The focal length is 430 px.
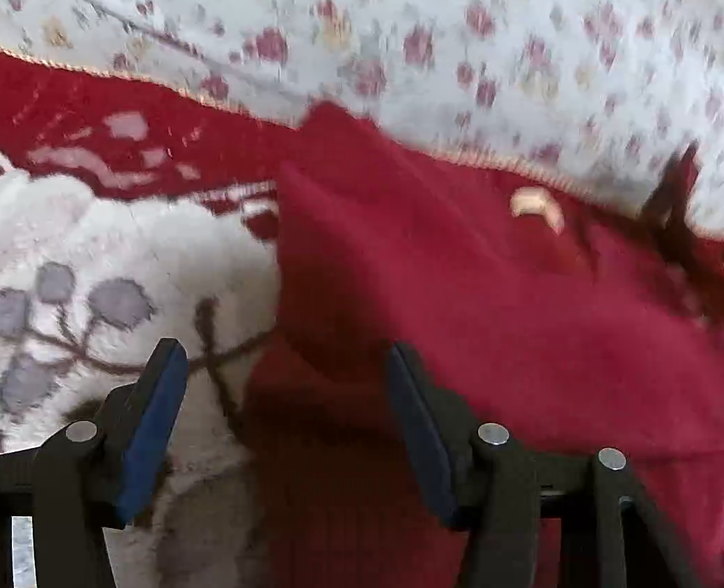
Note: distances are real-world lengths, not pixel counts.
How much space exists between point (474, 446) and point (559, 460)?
21 mm

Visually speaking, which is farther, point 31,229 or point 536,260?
point 536,260

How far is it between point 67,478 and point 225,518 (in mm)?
78

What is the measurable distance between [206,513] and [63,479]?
0.08m

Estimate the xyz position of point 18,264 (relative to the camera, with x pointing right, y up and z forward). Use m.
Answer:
(-0.141, 0.009, 0.135)

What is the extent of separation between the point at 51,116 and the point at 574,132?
432 millimetres

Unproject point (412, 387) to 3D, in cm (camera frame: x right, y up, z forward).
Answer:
(1.2, -2.2, 10.1)

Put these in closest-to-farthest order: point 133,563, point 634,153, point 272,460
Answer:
point 133,563 → point 272,460 → point 634,153

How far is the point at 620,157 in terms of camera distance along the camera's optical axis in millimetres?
372

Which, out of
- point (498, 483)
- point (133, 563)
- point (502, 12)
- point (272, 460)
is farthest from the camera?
point (502, 12)

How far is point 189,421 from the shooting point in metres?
0.14

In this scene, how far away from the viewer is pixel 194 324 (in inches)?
6.31

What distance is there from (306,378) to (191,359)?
0.145 feet

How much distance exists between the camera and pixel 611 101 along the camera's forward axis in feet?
1.12

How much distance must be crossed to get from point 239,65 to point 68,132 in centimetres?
13.3

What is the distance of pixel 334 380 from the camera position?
0.501 ft

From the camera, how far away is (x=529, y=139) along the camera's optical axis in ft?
1.14

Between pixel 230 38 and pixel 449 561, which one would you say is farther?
pixel 230 38

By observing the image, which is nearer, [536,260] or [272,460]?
[272,460]

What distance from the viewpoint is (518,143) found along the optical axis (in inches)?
13.71

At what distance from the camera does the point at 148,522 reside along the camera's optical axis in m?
0.11

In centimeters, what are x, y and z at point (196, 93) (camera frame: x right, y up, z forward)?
(-12.1, 15.1, 27.9)

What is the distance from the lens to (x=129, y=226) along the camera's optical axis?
0.580ft
